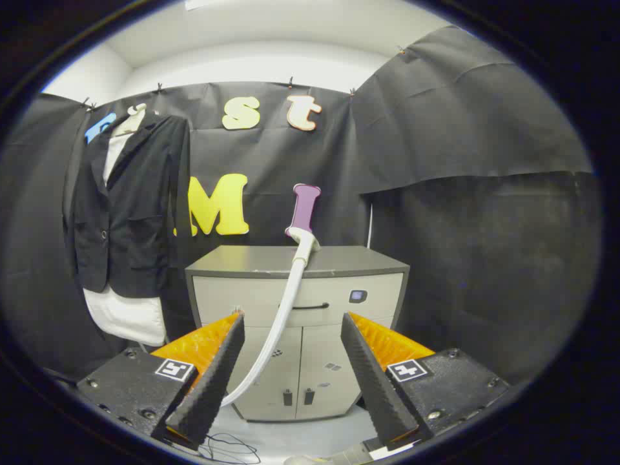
- Given pixel [403, 205] and the steamer at [304, 210], return the one closer to the camera.
[A] pixel [403, 205]
[B] the steamer at [304, 210]
- [A]
- Does the gap between the lens and pixel [280, 254] exceed 120 cm?
[A] Yes
[B] No
- [B]
- Can you tell how far pixel [180, 314] is from the camera?
[A] 17 cm
[B] 24 cm
[C] 51 cm
[D] 35 cm
- [C]
- From where the camera is, is pixel [235, 118] the more distant one compared to pixel [434, 114]?
[A] Yes
[B] No
- [A]
- What's the 3D distance pixel [436, 268] to the steamer at [304, 210]?
[A] 114 cm
[B] 41 cm
[C] 68 cm
[D] 191 cm
- [C]
- depth of pixel [458, 169]
[A] 136 cm
[B] 77 cm
[C] 24 cm
[D] 43 cm
- [D]
